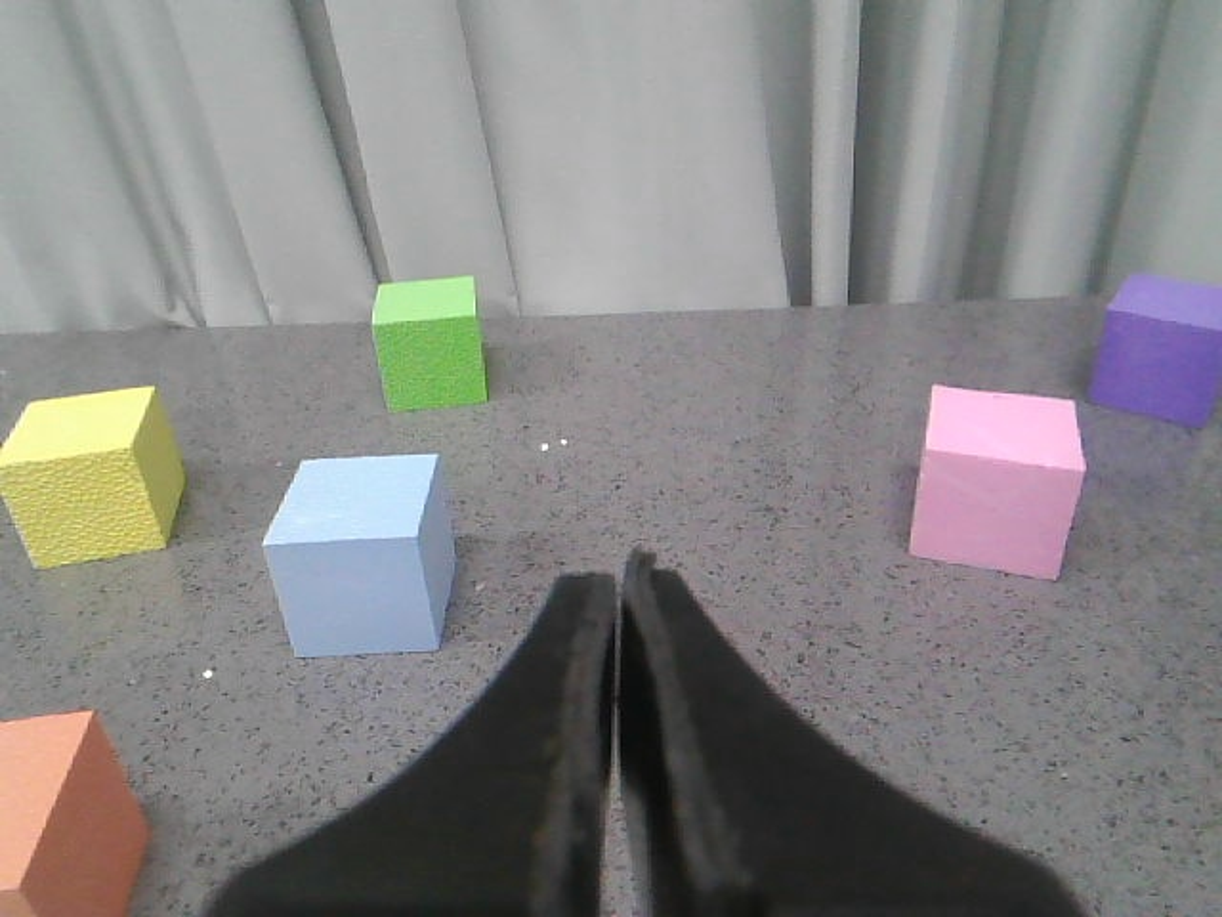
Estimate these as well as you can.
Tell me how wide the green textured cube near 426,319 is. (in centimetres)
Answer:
My estimate is 6.1 cm.
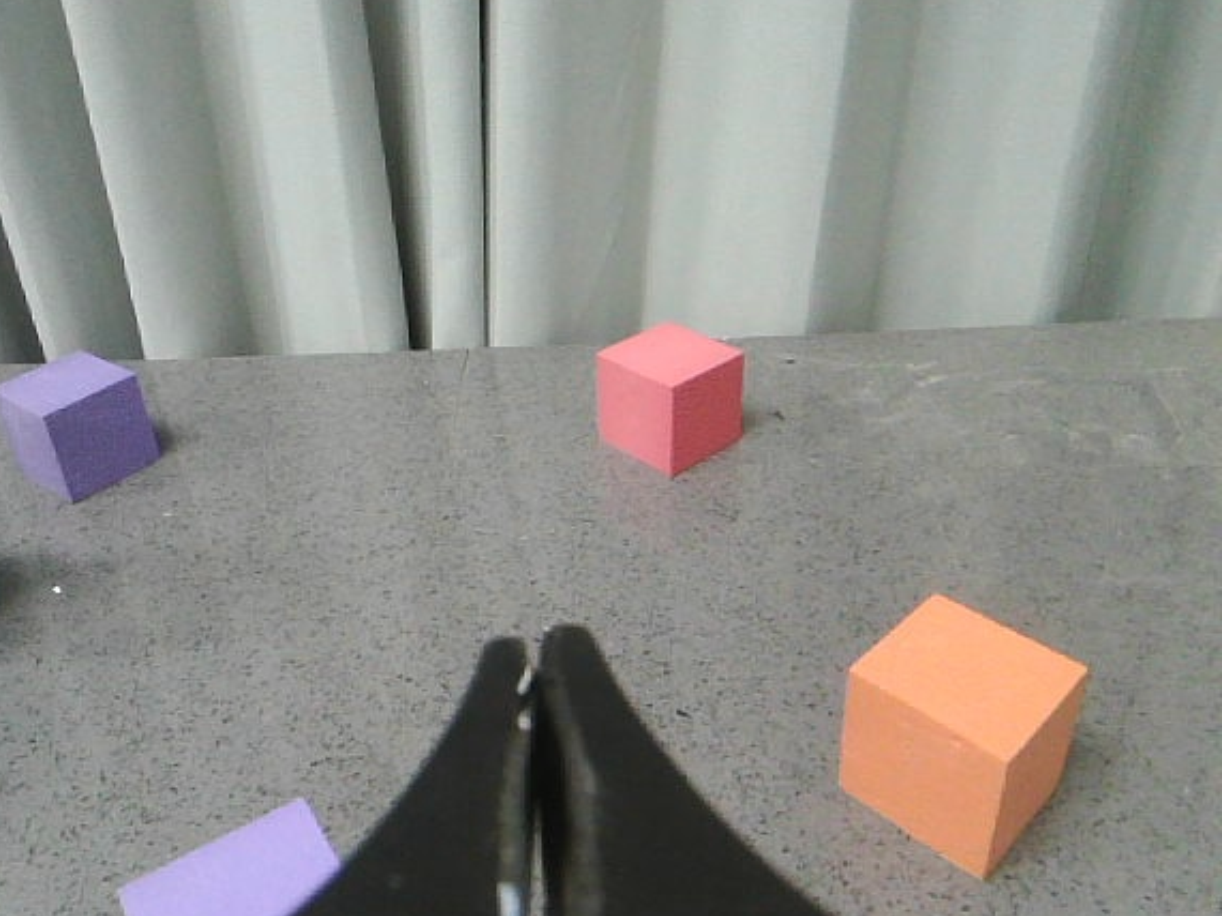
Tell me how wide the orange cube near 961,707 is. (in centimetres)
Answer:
My estimate is 8.9 cm.
